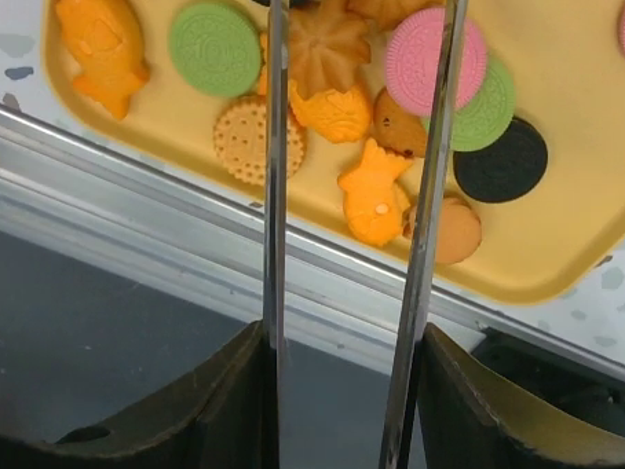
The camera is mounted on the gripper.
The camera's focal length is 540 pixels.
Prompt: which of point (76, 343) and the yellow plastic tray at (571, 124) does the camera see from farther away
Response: Point (76, 343)

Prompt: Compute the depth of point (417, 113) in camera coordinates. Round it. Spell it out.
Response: Twenty-four centimetres

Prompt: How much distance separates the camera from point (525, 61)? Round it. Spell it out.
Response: Twenty-five centimetres

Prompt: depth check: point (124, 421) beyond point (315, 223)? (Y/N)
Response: N

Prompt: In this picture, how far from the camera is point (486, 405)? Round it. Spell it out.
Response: Eight centimetres

